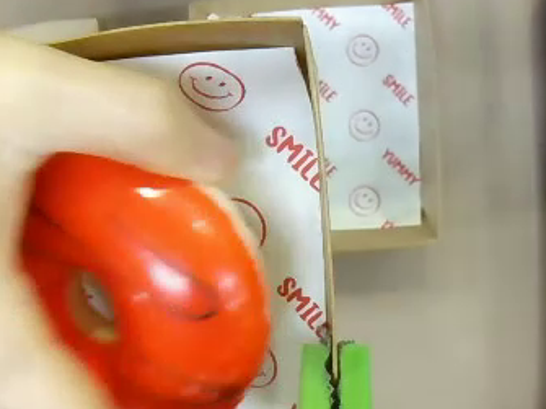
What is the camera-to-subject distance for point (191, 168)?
14.3 centimetres

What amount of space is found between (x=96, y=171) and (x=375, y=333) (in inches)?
9.77

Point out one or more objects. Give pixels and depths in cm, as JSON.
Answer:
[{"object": "paper-lined box", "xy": [250, 101], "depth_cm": 14.6}, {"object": "red-glazed donut", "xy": [152, 289], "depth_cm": 14.8}]

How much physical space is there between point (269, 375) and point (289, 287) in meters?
0.030

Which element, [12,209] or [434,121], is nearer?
[12,209]

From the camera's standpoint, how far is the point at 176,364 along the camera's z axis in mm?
152

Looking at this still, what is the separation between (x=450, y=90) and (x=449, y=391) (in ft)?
0.612

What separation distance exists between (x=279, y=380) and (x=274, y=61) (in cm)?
9.0

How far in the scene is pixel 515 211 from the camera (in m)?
0.324

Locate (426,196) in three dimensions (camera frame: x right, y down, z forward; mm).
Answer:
(89, -5, 334)

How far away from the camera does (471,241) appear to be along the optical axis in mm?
333

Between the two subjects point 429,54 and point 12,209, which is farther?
point 429,54

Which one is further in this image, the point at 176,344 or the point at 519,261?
the point at 519,261

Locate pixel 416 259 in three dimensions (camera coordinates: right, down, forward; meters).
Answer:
(0.085, 0.033, 0.342)

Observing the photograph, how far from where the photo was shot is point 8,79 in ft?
0.400

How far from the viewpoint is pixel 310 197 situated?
0.486 feet

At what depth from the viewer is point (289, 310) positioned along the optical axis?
15.8cm

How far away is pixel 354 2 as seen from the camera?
32.6cm
